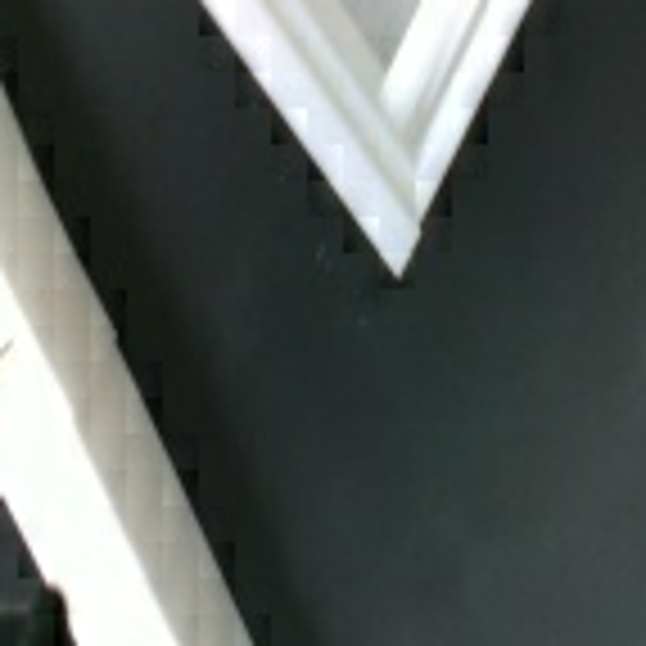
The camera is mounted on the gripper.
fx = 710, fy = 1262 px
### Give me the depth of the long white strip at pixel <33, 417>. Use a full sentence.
The long white strip at pixel <33, 417> sits 16.8 cm from the camera.

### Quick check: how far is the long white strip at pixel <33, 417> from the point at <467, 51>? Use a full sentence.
The segment joining the long white strip at pixel <33, 417> and the point at <467, 51> has a length of 10.7 cm.

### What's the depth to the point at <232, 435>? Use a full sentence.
From the lens, the point at <232, 435> is about 20.0 cm away.

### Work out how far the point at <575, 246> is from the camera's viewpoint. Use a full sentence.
The point at <575, 246> is at a depth of 18.6 cm.

